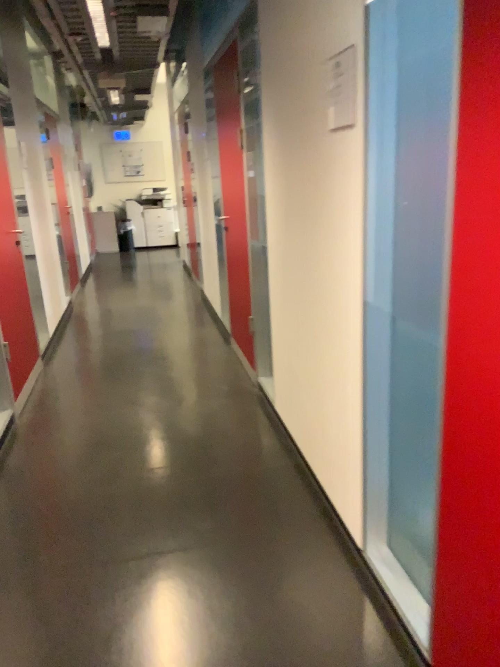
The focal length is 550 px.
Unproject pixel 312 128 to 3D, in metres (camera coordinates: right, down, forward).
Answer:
(0.22, -0.70, 1.94)

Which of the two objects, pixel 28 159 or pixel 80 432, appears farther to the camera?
pixel 28 159

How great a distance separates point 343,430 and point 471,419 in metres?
0.81

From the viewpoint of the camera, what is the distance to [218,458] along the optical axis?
2756 millimetres

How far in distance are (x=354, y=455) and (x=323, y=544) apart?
0.43m

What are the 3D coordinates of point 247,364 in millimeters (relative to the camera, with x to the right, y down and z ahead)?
(-11, 273, 3885)

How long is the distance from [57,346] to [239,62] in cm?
276

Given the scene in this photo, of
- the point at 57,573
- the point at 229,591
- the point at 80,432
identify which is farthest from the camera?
the point at 80,432

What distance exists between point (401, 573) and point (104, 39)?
360cm

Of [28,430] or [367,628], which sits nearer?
[367,628]

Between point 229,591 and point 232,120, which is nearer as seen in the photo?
point 229,591

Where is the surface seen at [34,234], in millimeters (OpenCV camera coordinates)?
(-1761, -750, 4496)

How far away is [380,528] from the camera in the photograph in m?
1.92

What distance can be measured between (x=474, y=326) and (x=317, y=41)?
3.83ft

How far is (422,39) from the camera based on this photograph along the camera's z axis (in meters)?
1.35

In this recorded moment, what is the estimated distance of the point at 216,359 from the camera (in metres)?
4.22

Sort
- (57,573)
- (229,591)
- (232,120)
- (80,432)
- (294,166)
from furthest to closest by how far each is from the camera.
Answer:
(232,120), (80,432), (294,166), (57,573), (229,591)

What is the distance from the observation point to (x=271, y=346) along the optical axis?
287cm

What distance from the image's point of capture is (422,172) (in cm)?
141

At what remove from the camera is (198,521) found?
7.45 feet

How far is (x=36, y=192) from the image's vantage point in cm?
464

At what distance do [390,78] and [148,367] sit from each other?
3.00 metres

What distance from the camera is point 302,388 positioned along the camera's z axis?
2453 mm
